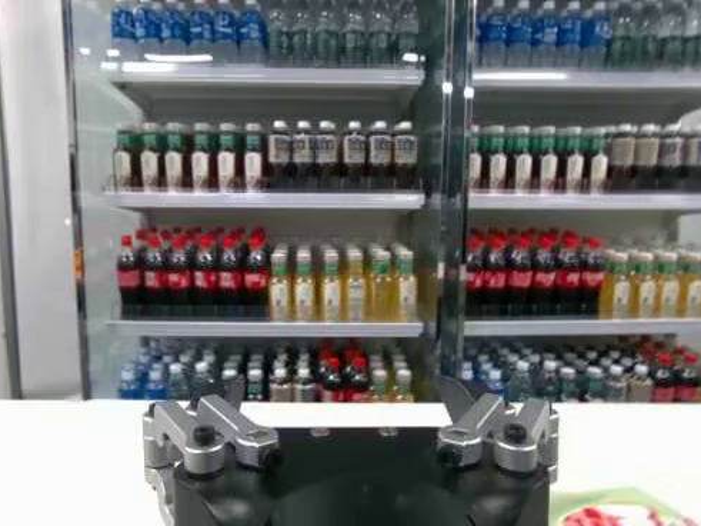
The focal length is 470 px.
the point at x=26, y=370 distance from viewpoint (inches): 72.1
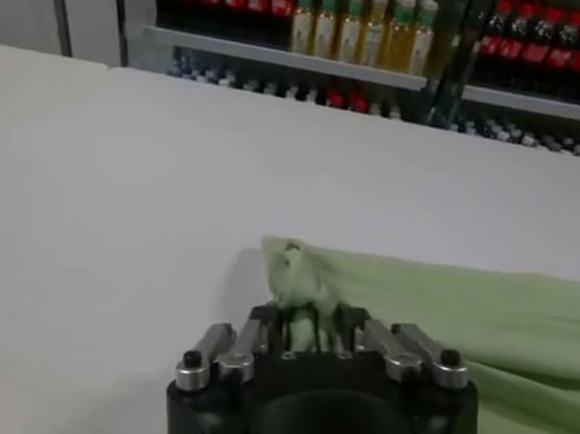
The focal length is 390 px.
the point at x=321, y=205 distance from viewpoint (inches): 14.1
